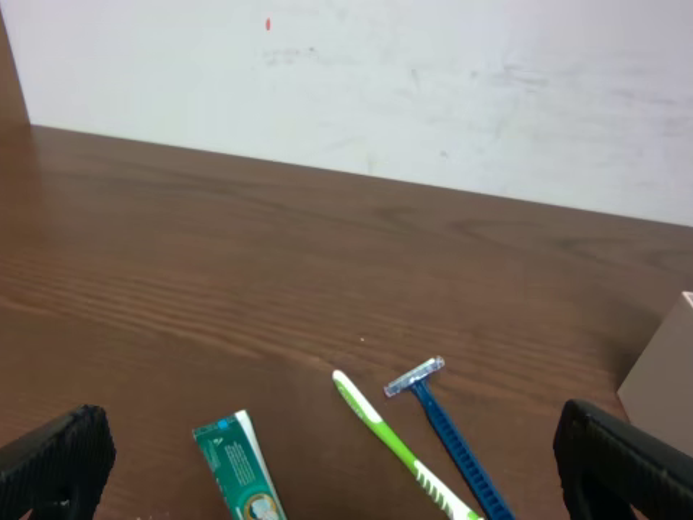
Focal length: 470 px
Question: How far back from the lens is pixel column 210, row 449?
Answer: 25.6 cm

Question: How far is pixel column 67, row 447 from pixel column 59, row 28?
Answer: 66.4 cm

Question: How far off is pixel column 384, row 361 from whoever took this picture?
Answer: 34.1 cm

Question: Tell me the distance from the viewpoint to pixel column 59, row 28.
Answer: 56.9 cm

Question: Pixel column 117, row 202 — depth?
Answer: 49.0 cm

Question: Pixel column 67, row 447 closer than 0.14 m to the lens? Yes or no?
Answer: yes

